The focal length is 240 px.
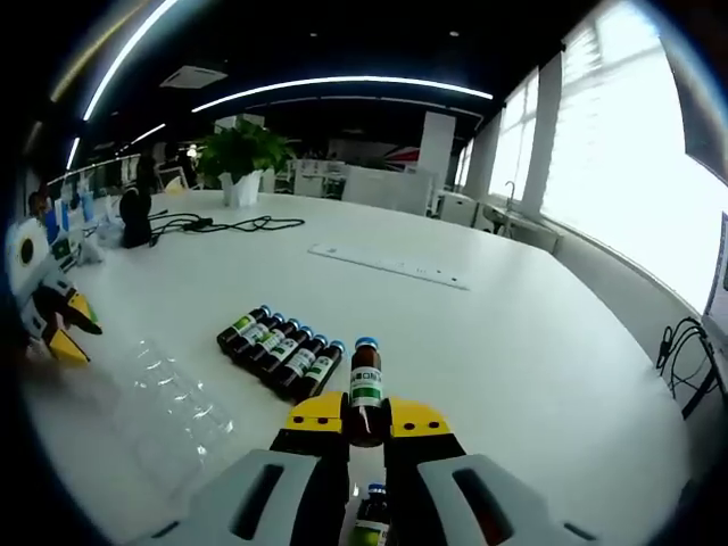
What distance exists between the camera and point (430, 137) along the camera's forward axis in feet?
14.525

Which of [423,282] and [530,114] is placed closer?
[423,282]

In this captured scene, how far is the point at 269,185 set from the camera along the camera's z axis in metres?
4.380

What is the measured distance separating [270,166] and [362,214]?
1.207ft

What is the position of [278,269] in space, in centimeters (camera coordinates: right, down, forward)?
(-15.0, -1.9, 35.6)

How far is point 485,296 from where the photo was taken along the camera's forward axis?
366mm

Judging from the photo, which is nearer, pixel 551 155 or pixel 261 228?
pixel 261 228

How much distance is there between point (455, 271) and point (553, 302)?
221mm

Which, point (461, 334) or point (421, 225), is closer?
point (461, 334)

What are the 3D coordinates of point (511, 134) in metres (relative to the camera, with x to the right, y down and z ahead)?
(1.991, -2.128, 2.610)

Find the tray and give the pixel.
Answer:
(171, 400)

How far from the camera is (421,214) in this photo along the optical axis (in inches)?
49.03

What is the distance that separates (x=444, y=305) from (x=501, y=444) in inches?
8.26

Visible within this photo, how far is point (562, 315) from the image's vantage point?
1.121 feet

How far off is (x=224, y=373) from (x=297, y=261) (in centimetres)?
25.0

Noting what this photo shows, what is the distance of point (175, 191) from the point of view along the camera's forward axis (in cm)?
100.2

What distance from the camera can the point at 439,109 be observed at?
13.462ft

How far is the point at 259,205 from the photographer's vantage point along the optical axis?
771mm

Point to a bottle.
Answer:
(365, 390)
